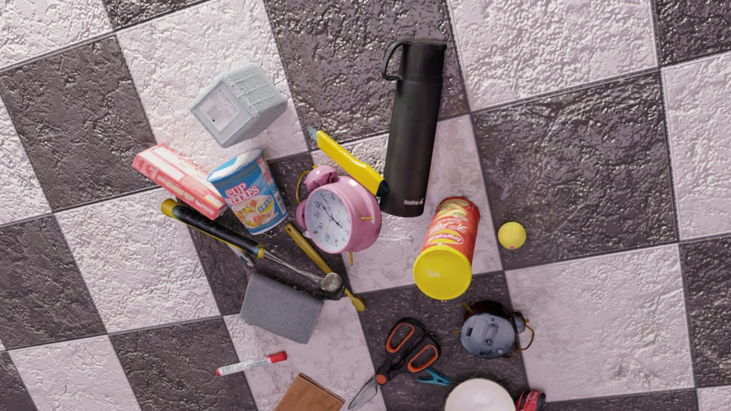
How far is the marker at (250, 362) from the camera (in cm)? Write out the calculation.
Edge pixels: (215, 373), (287, 354)
True span parallel to the image plane ~ 13.5 cm
Apparent span = sqrt((287 - 215)**2 + (373 - 354)**2) = 74 px
Focal length ~ 600 px
Depth = focal length * true span / apparent span = 600 * 13.5 / 74 = 109.5 cm
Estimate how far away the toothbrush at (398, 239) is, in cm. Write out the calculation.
Edge pixels: (303, 236), (413, 240)
True span parallel to the image plane ~ 17.5 cm
Apparent span = sqrt((413 - 303)**2 + (240 - 236)**2) = 110 px
Depth = focal length * true span / apparent span = 600 * 17.5 / 110 = 95.5 cm
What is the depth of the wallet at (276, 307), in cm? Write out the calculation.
Edge pixels: (245, 293), (316, 322)
True span parallel to the image plane ~ 13.1 cm
Apparent span = sqrt((316 - 245)**2 + (322 - 293)**2) = 77 px
Depth = focal length * true span / apparent span = 600 * 13.1 / 77 = 102.1 cm
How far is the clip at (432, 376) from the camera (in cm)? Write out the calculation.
Edge pixels: (418, 378), (450, 382)
True span parallel to the image plane ~ 5.6 cm
Apparent span = sqrt((450 - 418)**2 + (382 - 378)**2) = 32 px
Depth = focal length * true span / apparent span = 600 * 5.6 / 32 = 105.0 cm
